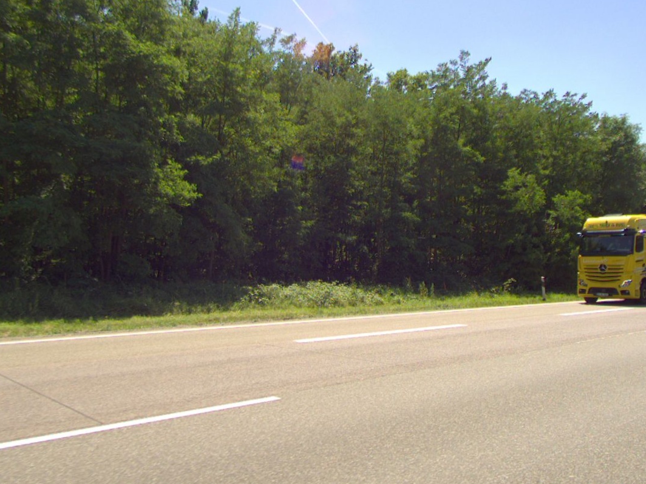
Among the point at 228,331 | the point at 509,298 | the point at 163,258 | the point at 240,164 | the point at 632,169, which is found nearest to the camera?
the point at 228,331

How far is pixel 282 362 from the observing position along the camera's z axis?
9.25 metres

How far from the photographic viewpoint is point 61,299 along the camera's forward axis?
55.2 feet

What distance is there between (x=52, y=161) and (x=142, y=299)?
508 centimetres

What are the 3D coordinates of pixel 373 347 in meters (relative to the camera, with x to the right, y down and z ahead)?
(0.90, 1.85, 10.92)

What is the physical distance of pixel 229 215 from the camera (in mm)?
23733

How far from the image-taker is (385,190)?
34378 mm

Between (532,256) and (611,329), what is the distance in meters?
25.6

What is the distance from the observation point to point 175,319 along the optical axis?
634 inches

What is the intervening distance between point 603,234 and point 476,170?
859 cm

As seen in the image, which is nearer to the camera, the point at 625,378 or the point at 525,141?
the point at 625,378

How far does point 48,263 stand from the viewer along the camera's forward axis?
70.8 ft

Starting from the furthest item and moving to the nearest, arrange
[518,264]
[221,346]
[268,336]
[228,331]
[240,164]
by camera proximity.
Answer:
1. [518,264]
2. [240,164]
3. [228,331]
4. [268,336]
5. [221,346]

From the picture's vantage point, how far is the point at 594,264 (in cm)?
2823

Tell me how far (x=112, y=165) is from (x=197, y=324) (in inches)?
275

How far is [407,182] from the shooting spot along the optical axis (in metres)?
34.5

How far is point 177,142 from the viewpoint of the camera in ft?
74.4

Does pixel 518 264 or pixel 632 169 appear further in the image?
pixel 632 169

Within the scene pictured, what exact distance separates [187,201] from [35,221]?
24.8 feet

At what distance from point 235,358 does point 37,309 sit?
9.42 m

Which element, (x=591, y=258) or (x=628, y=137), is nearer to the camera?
(x=591, y=258)

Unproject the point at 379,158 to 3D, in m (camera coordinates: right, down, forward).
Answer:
(3.05, -4.39, 33.75)

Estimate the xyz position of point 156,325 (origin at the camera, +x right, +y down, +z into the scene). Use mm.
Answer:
(-4338, 2081, 15330)
